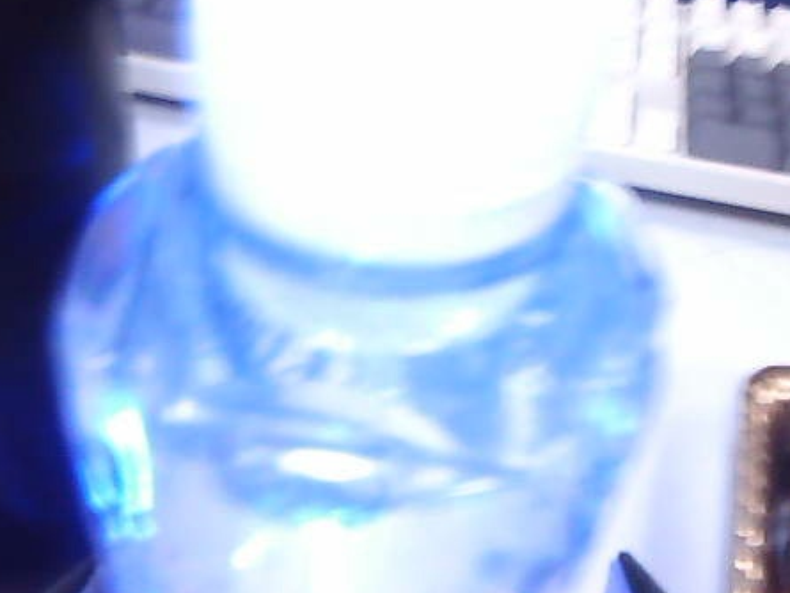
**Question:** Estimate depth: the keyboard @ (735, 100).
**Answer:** 36.5 cm.

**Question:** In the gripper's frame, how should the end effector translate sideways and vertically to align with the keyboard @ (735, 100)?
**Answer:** 13.8 cm to the right, 5.5 cm down.

